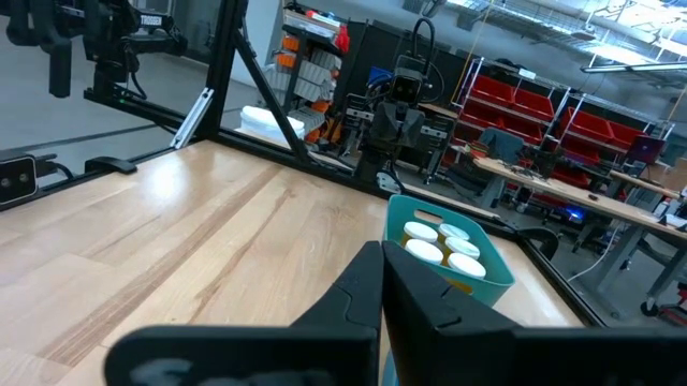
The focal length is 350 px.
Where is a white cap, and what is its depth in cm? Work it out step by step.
Location: (435, 257)
Edge pixels: (407, 242), (441, 259)
Size in pixels = √((441 - 407)² + (259 - 242)²) = 38 px
Physical size ≈ 4.4 cm
Depth = focal length × physical size / size in pixels = 350 × 4.4 / 38 = 40.5 cm
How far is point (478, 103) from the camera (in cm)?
382.9
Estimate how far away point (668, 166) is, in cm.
333.3
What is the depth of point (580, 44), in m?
4.432
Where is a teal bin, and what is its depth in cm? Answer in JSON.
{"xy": [487, 288], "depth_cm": 35.9}
